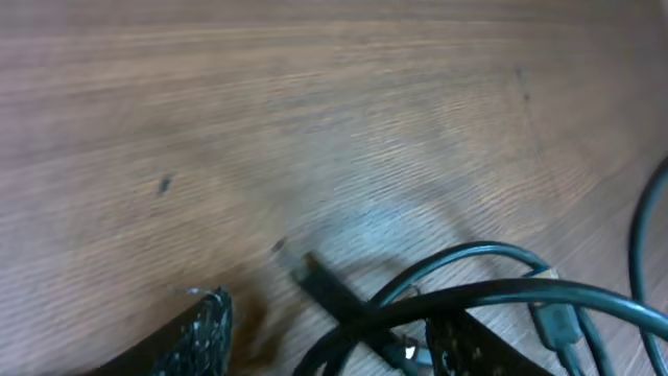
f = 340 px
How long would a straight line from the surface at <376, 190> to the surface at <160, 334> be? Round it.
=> 11cm
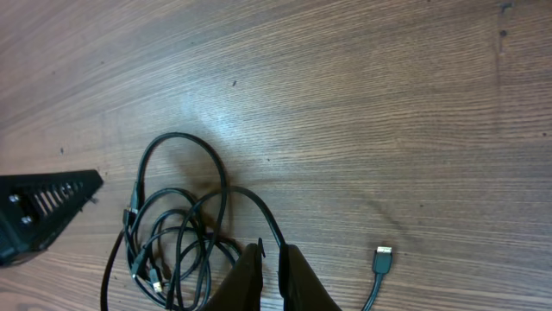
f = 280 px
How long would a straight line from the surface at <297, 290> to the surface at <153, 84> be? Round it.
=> 37cm
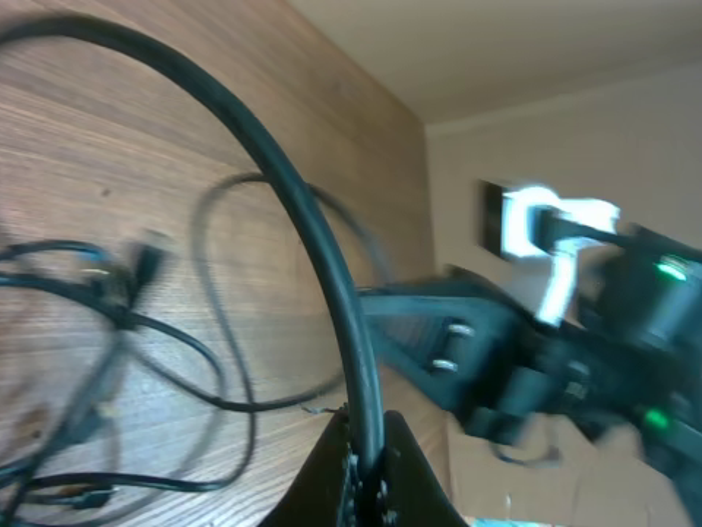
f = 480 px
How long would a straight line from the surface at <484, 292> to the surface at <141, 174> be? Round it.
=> 29cm
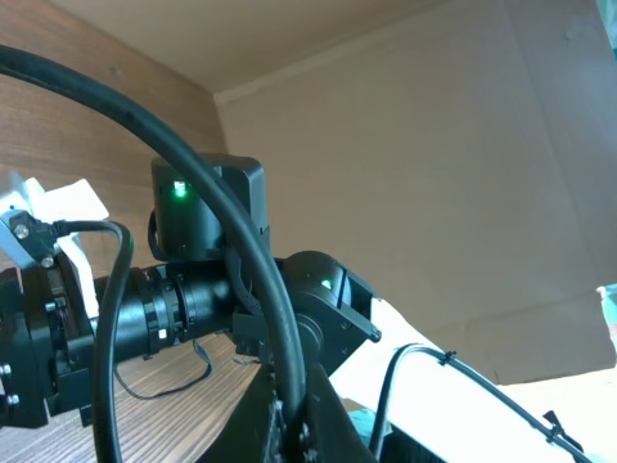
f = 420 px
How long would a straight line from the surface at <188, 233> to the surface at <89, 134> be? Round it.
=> 39cm
